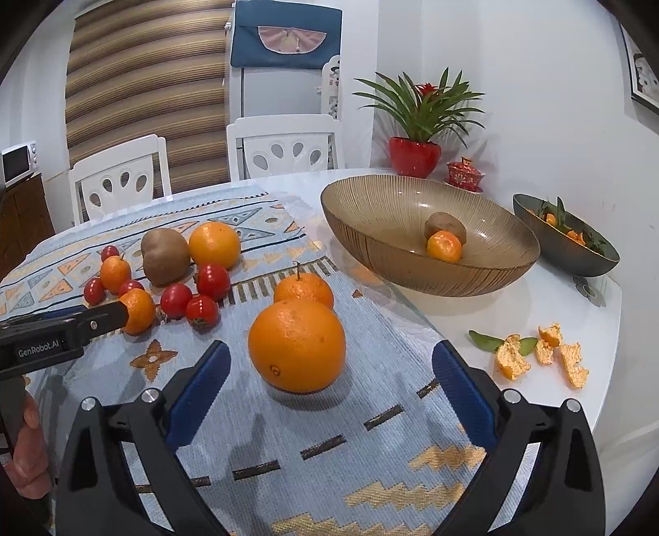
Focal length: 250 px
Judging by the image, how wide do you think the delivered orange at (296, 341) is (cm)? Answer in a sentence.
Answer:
The delivered orange at (296, 341) is approximately 5.4 centimetres in width.
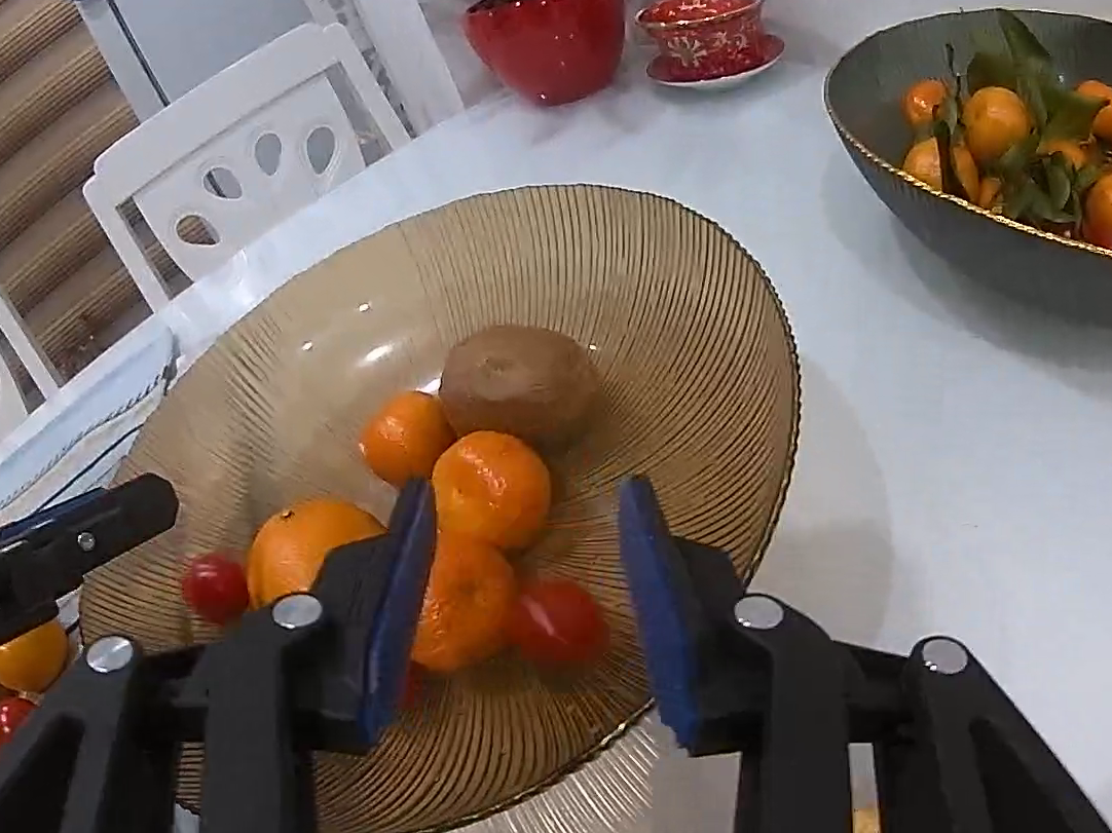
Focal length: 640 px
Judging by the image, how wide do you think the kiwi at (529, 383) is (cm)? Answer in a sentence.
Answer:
The kiwi at (529, 383) is approximately 4.2 centimetres in width.
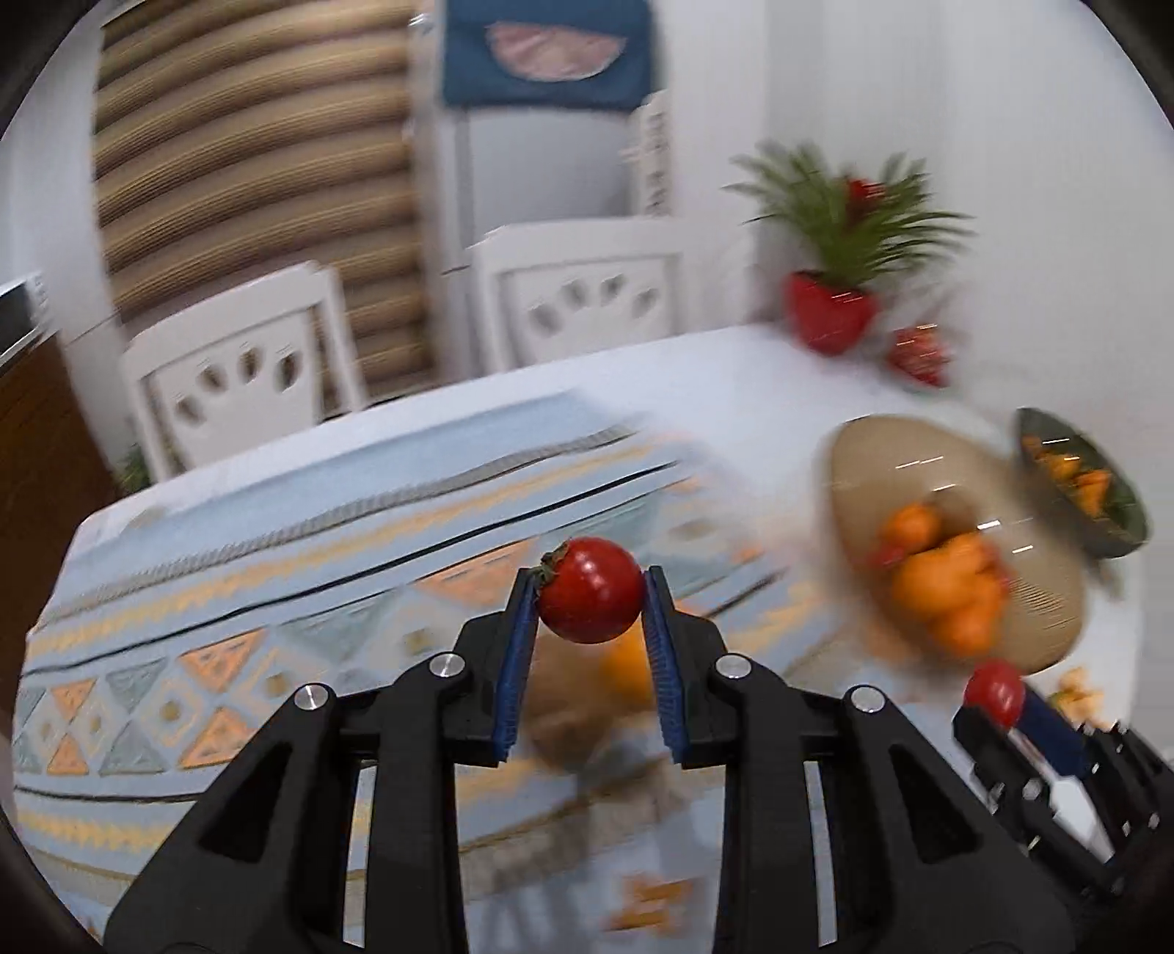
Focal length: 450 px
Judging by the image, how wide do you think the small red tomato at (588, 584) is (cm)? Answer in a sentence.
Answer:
The small red tomato at (588, 584) is approximately 2.6 centimetres in width.
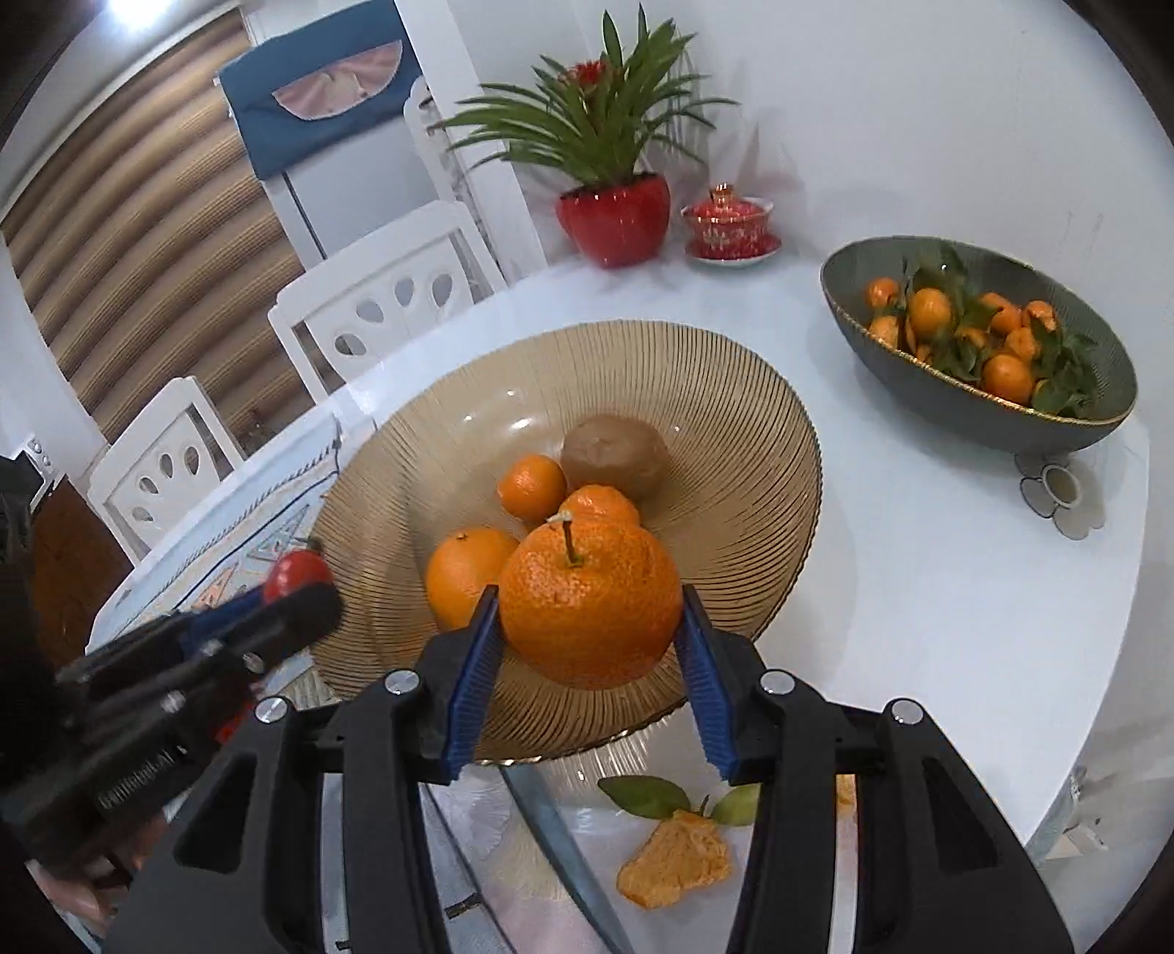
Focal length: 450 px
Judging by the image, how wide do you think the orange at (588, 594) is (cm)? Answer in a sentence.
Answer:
The orange at (588, 594) is approximately 4.5 centimetres in width.
